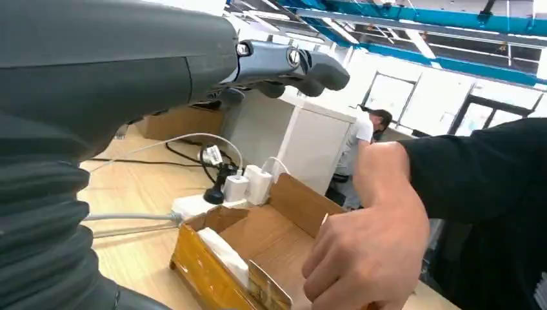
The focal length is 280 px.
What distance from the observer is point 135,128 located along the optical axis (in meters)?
0.801
